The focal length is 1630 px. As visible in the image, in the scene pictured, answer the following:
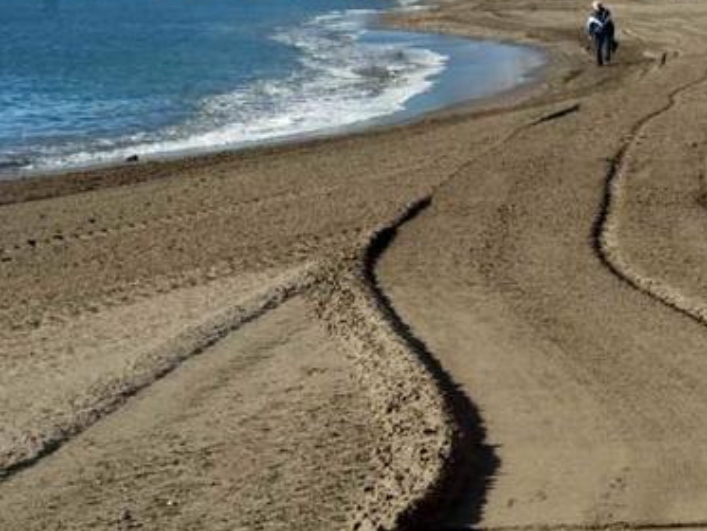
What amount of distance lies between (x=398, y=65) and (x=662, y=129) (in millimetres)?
23185

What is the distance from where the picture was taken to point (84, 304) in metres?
11.3

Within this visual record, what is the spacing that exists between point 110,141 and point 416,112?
5.42 metres

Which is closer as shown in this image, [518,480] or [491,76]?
[518,480]

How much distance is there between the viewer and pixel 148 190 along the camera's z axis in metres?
17.9

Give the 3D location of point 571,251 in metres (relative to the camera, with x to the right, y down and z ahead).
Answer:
(1.62, -0.10, 12.01)

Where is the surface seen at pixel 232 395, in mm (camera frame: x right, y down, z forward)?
(-594, 639, 8141)

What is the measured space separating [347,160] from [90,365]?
428 inches

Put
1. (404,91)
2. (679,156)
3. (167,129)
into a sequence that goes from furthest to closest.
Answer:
(404,91) → (167,129) → (679,156)

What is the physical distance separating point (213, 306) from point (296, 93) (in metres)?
24.2

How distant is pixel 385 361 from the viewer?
28.2ft

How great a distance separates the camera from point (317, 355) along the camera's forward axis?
8933mm

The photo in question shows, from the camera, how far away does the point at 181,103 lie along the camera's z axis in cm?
3316

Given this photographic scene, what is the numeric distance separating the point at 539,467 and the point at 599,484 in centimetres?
35

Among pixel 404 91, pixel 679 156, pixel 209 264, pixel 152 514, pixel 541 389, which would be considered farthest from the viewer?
pixel 404 91

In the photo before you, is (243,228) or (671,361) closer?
(671,361)

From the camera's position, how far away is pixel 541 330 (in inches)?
365

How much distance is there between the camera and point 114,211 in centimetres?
1624

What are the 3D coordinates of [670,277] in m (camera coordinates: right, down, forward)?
(2.10, 0.08, 10.72)

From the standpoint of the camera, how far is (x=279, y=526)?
19.5 feet

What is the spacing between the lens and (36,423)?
790cm

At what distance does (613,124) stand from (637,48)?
2054cm
